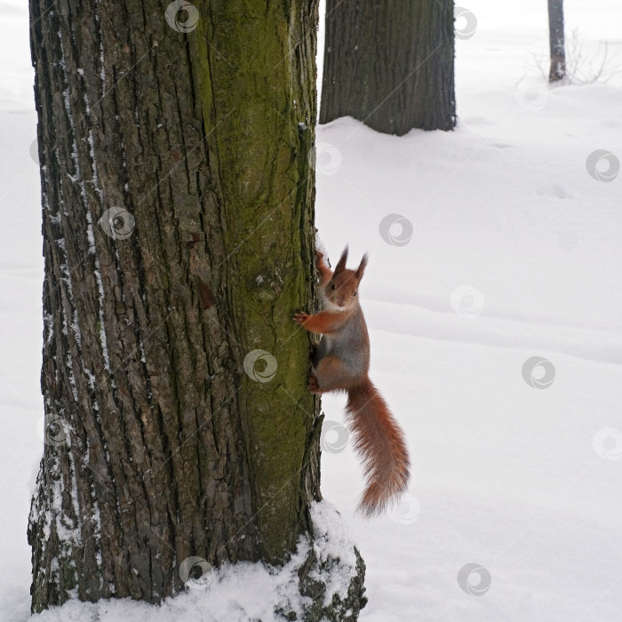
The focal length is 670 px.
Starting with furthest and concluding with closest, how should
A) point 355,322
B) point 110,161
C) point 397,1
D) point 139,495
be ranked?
1. point 397,1
2. point 355,322
3. point 139,495
4. point 110,161

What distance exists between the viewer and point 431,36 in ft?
18.7

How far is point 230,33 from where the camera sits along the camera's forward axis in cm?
145

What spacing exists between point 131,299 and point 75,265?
0.55 feet

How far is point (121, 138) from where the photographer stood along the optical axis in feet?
4.84

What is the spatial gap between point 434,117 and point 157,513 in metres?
5.01

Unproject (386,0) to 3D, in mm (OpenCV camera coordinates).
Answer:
(620, -2563, 5566)

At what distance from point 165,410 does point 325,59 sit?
496 centimetres

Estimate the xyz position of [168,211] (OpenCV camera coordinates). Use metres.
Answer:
(-0.33, -0.23, 1.54)

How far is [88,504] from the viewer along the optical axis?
185 cm

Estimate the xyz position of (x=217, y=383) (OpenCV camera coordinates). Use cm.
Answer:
(-24, 19, 174)

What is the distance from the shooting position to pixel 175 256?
158 cm

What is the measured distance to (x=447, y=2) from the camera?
5.63 meters

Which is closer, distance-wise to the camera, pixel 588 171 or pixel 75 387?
pixel 75 387

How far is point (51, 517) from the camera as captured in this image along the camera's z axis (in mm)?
1921

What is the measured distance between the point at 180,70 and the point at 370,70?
475 centimetres

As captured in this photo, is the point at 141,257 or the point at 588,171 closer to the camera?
the point at 141,257

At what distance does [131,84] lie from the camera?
143 centimetres

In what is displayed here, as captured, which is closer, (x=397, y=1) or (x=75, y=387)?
(x=75, y=387)

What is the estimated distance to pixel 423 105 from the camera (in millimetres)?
5949

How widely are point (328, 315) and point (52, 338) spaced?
78 centimetres

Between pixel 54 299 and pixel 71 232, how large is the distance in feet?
0.72

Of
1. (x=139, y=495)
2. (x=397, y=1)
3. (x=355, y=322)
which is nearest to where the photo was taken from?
(x=139, y=495)
